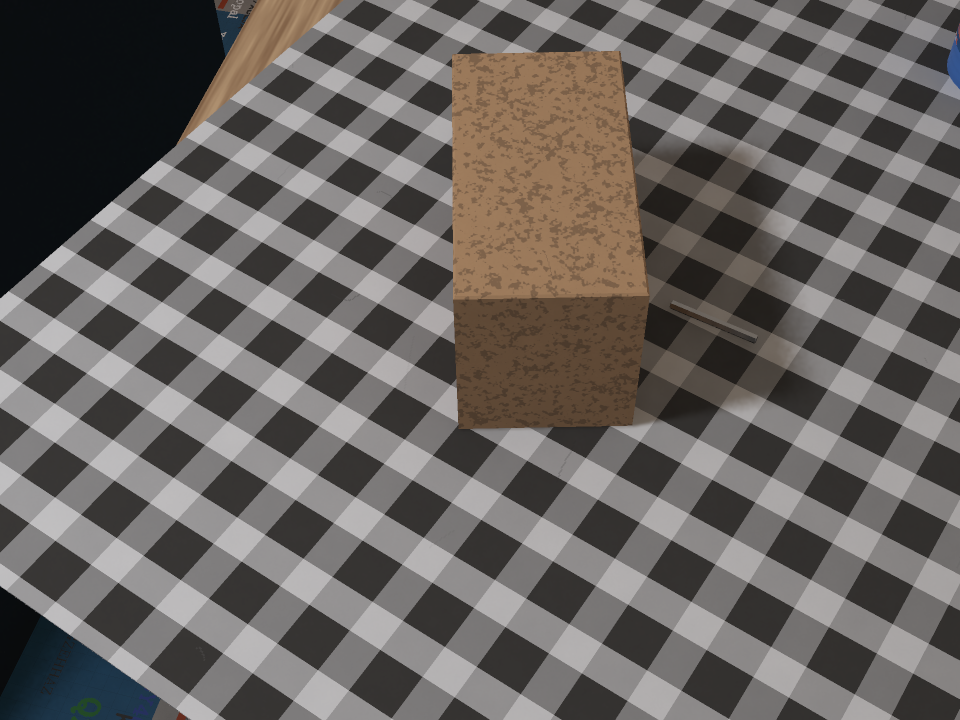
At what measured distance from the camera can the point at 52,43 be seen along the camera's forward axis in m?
1.11

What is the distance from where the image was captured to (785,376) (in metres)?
0.51

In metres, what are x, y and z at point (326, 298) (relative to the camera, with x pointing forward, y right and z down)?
(0.539, -0.061, -0.024)

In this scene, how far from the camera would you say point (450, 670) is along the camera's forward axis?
0.44 meters

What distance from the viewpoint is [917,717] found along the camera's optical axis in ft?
1.41

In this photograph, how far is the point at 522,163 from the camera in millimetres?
477

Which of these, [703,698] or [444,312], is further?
[444,312]

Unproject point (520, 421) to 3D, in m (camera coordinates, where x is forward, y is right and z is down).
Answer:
(0.496, 0.015, 0.022)

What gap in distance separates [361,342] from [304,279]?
40 millimetres

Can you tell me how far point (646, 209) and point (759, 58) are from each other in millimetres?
111

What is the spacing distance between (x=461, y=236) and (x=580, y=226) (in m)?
0.04

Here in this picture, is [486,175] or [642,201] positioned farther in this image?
[642,201]

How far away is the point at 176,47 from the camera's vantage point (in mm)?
1349

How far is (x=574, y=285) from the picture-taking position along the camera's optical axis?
1.453 ft

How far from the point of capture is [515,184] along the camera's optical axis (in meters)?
0.47

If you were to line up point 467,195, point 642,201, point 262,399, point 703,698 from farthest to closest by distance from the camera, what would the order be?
point 642,201 > point 262,399 > point 467,195 > point 703,698

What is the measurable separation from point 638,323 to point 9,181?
30.67 inches
